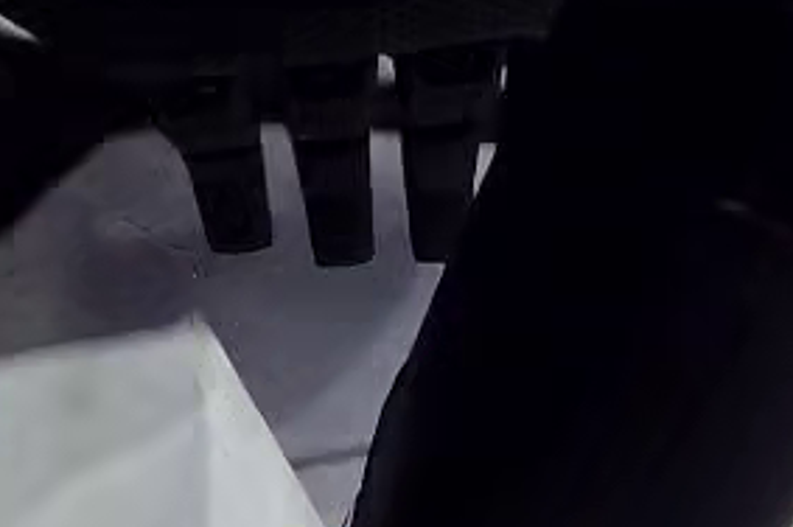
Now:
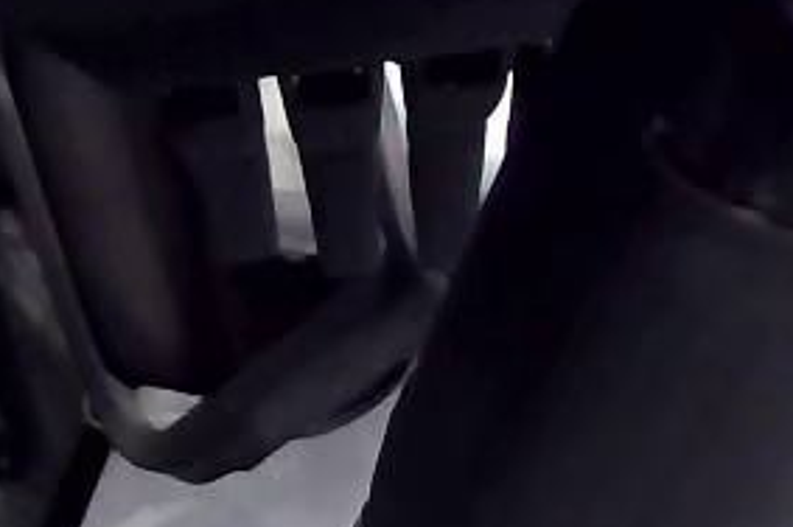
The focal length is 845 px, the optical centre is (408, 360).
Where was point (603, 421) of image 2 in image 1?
on the gripper
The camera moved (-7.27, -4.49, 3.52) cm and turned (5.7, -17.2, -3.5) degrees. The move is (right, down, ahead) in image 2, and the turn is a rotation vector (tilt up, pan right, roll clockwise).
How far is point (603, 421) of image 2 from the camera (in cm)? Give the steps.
Match in image 1: it moves with the camera, so can't triangulate
Depth ≈ 5.3 cm
